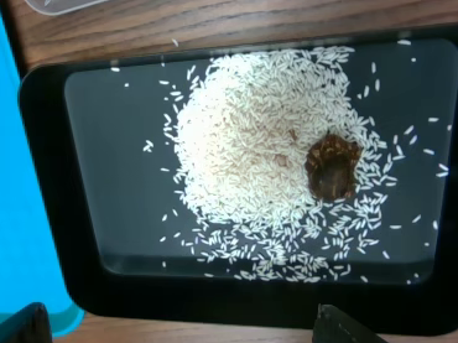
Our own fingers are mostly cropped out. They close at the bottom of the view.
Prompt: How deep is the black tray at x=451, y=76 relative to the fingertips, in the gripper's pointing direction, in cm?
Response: 16.0

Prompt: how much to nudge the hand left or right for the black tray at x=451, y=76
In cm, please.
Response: 15.3 right

